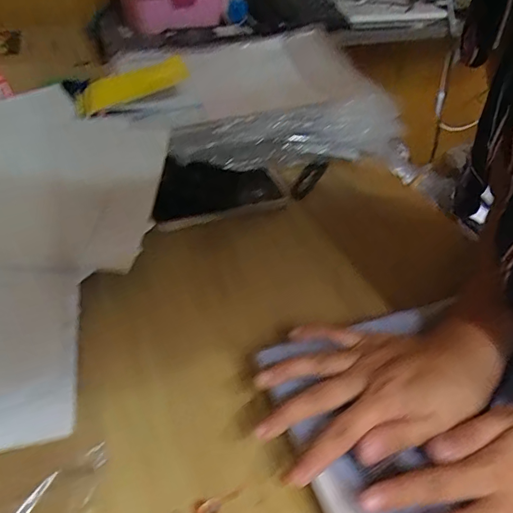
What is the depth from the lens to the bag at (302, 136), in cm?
52.1
